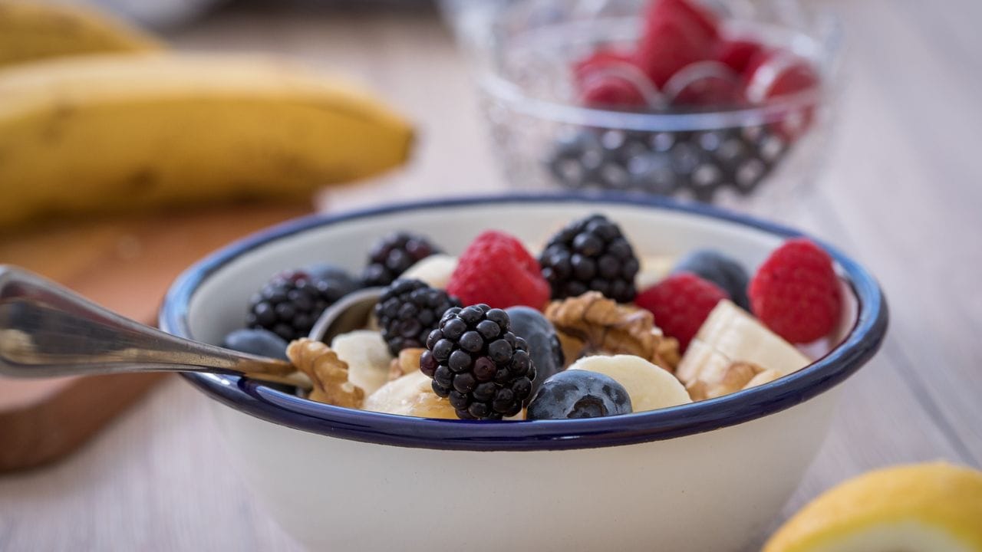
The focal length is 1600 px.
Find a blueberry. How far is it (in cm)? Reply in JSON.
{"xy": [578, 397], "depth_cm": 28.4}
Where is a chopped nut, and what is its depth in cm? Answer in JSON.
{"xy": [610, 330], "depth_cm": 32.4}
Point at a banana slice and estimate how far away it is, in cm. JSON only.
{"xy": [733, 351], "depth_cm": 31.8}
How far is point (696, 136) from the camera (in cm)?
43.6
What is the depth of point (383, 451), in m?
0.277
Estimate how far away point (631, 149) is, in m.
0.438
